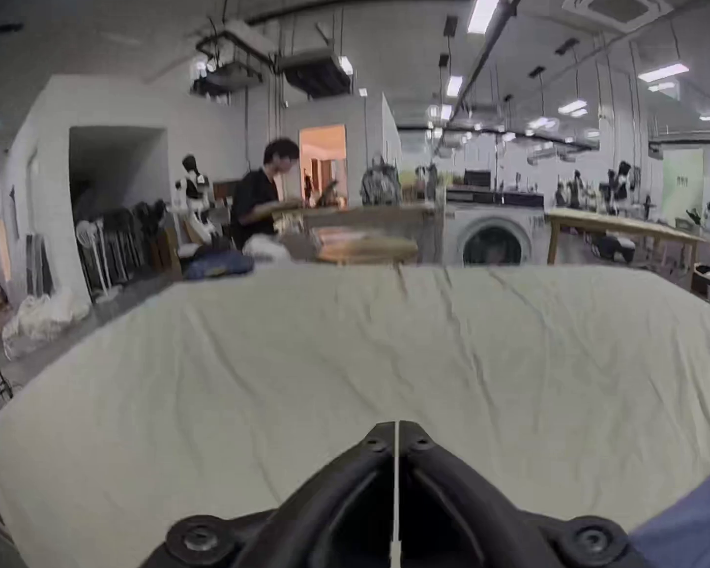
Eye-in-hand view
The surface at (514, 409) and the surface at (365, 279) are 60 cm apart.
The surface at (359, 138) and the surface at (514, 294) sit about 620 cm from each other.
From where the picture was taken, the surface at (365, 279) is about 86 cm away.
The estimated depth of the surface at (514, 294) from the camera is 66 cm.
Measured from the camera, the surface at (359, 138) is 587 cm away.
